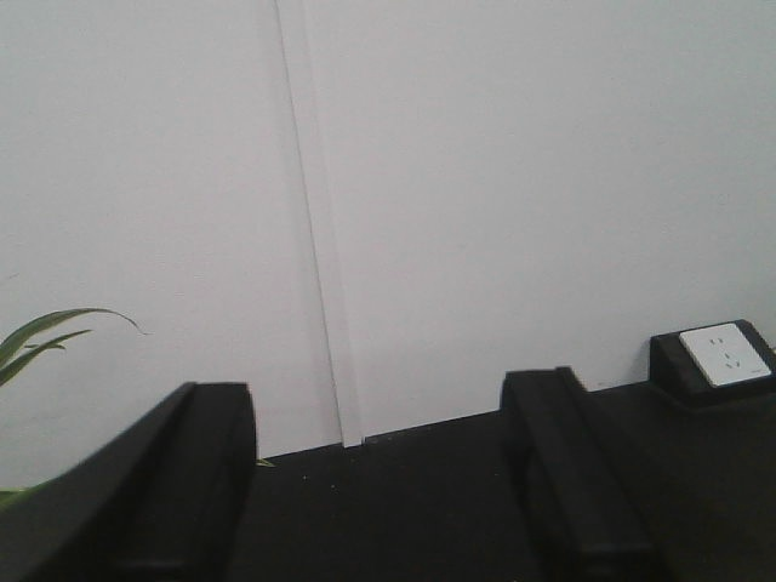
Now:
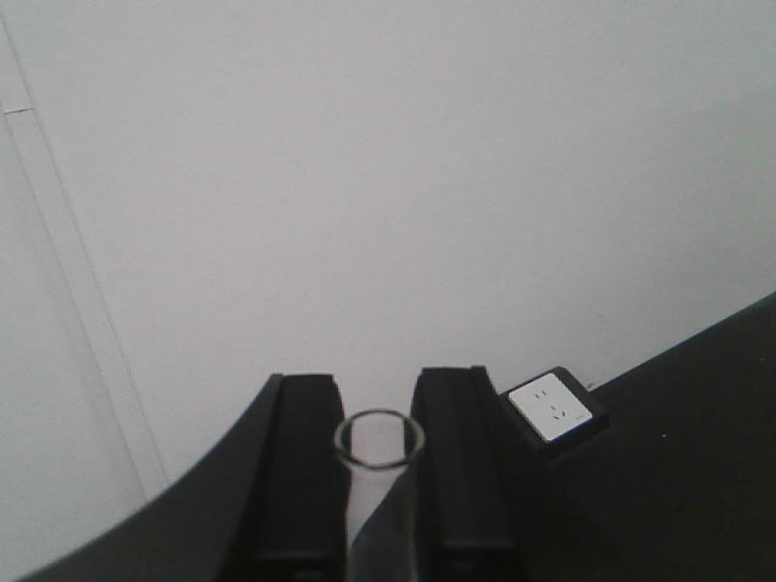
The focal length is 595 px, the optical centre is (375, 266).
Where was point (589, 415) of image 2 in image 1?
[768, 371]
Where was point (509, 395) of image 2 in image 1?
[681, 335]
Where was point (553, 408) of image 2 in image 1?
[727, 356]
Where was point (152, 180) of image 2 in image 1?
[377, 56]
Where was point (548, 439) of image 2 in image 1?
[716, 384]
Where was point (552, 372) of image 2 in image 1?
[734, 323]
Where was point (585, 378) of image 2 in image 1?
[769, 337]
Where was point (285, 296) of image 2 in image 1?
[474, 188]
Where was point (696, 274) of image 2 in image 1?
out of view
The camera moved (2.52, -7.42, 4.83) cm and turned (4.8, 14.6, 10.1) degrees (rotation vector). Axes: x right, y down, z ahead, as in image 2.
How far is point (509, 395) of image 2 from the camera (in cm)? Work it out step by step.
Same point in image 1: (681, 335)
Lens distortion: small
With the camera's turn undone = (681, 335) rotated by (-4.8, -14.6, -10.1) degrees = (521, 340)
Disparity in y = 340 - 395 = -55 px
Pixels from centre = 340 - 266 = 74 px
Depth = (focal length * move down - pixels from centre * move ahead) / disparity = (595 * (-7.42) - 74 * 4.83) / (-55) = (-4414.9 - 357.42) / (-55) = -4772.32 / (-55) = 86.8 cm
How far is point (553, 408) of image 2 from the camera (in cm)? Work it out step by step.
Same point in image 1: (727, 356)
Lens distortion: small
With the camera's turn undone = (727, 356) rotated by (-4.8, -14.6, -10.1) degrees = (562, 350)
Disparity in y = 350 - 408 = -58 px
Pixels from centre = 350 - 266 = 84 px
Depth = (focal length * move down - pixels from centre * move ahead) / disparity = (595 * (-7.42) - 84 * 4.83) / (-58) = (-4414.9 - 405.72) / (-58) = -4820.62 / (-58) = 83.1 cm
